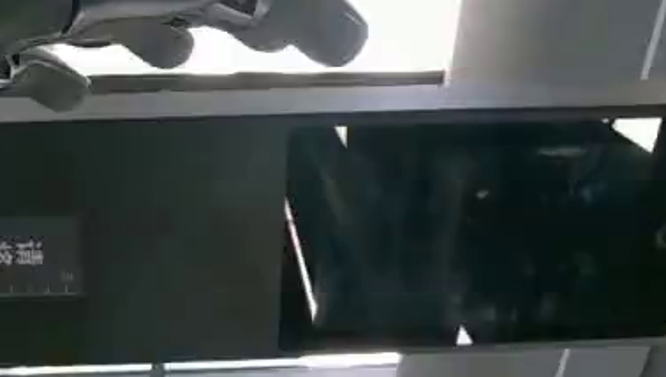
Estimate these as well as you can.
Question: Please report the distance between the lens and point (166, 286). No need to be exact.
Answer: About 0.40 metres

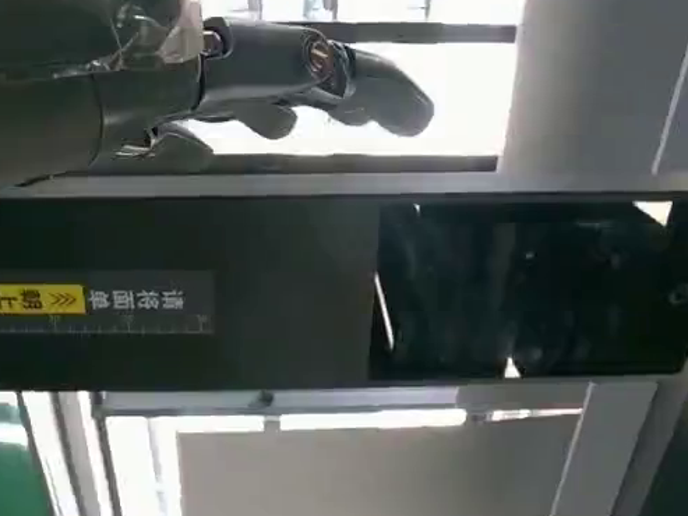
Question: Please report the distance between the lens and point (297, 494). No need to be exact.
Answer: About 2.29 metres

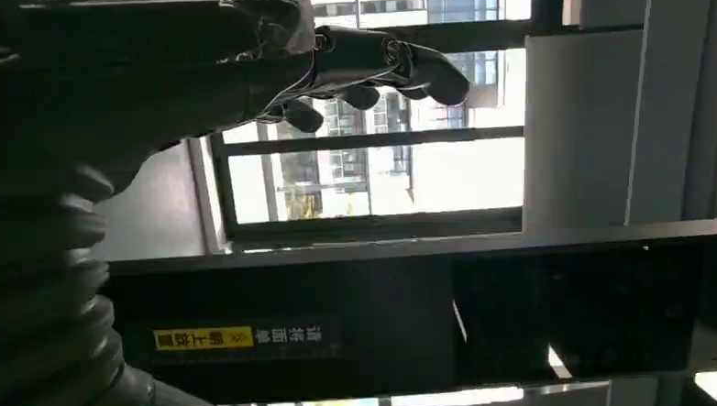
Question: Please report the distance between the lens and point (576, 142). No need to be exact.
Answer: About 1.91 metres

